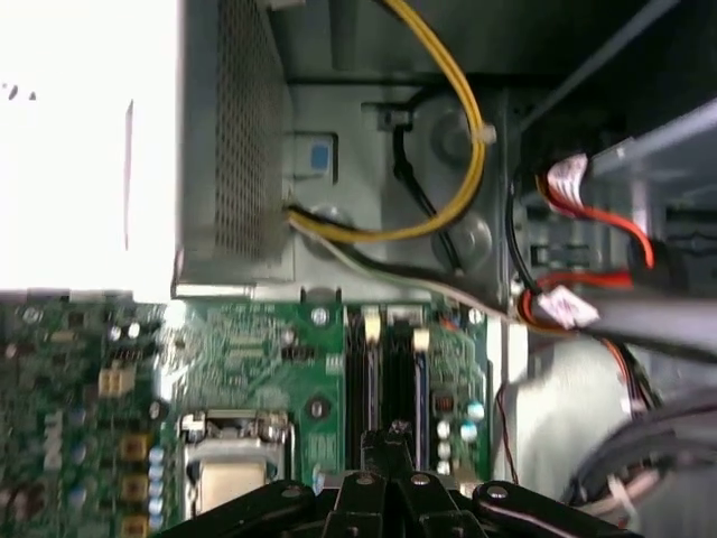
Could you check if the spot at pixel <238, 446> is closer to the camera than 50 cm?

yes

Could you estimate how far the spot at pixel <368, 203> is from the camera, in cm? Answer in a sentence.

From the viewpoint of this photo, the spot at pixel <368, 203> is 22.1 cm away.

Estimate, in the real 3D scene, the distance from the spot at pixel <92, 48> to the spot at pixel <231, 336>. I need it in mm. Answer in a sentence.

In the real scene, the spot at pixel <92, 48> and the spot at pixel <231, 336> are separated by 155 mm, point to point.

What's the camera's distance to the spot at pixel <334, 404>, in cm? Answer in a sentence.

Along the camera's viewing axis, the spot at pixel <334, 404> is 20.8 cm out.

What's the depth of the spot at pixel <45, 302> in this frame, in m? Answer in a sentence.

Relative to the camera, the spot at pixel <45, 302> sits at a depth of 0.205 m.

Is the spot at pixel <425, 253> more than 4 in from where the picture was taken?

yes

